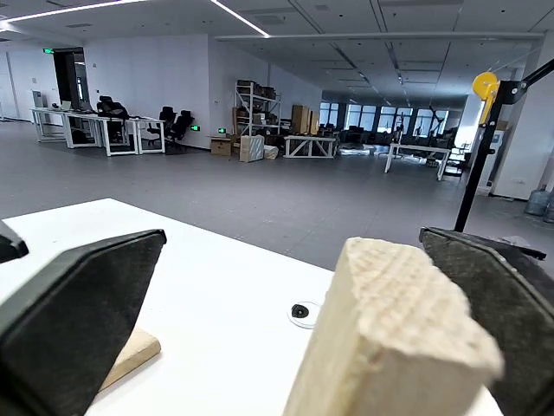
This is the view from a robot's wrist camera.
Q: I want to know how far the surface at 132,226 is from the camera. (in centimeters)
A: The depth is 62.3 cm.
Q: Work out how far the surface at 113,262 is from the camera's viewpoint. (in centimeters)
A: Somewhere near 6.7 cm.
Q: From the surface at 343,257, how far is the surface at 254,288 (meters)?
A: That's roughly 0.375 m.
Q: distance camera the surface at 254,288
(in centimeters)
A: About 43.5 cm.
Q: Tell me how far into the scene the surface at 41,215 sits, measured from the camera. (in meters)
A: Around 0.651 m.
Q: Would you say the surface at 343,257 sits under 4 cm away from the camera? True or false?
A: false
